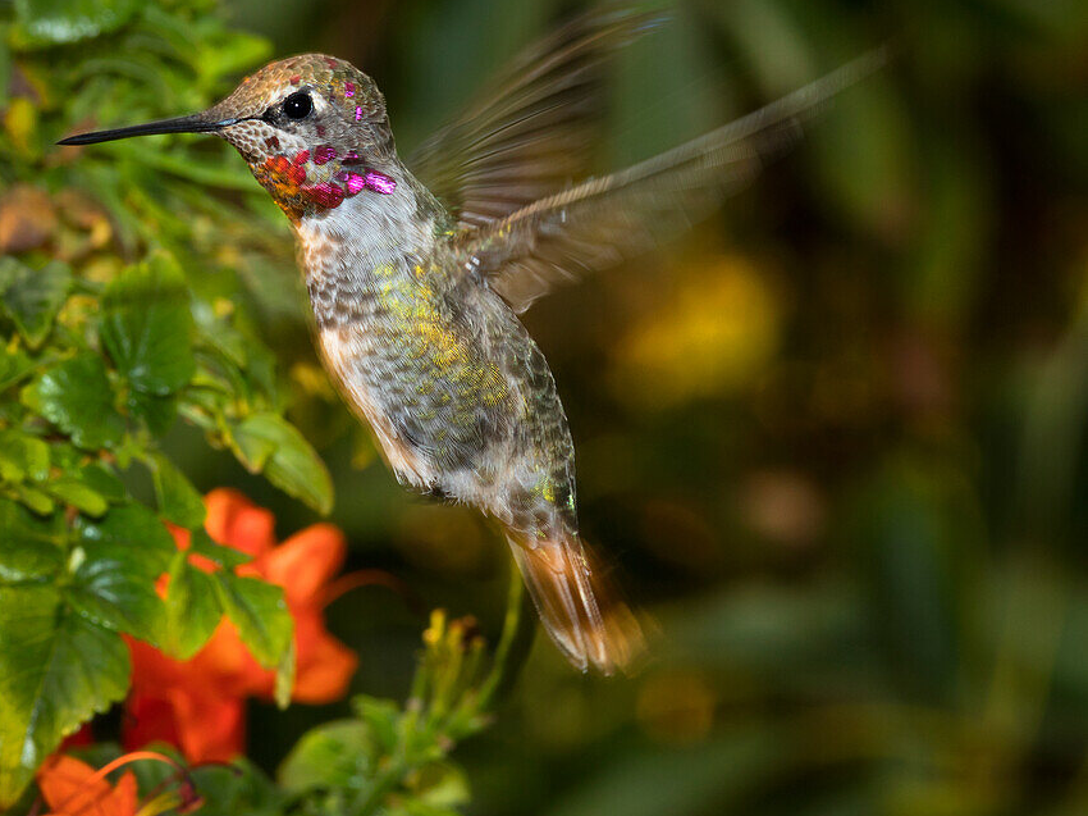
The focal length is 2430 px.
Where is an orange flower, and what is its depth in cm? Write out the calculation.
Pixel: (225, 660)
Edges: (172, 742), (321, 525)
Size in the image = sqrt((321 - 172)**2 + (742 - 525)**2) = 263 px
True size ~ 3.2 cm
Distance = focal length * true size / size in the image = 2430 * 3.2 / 263 = 29.6 cm
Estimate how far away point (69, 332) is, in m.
0.262
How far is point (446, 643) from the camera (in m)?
0.282
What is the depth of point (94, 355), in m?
0.255
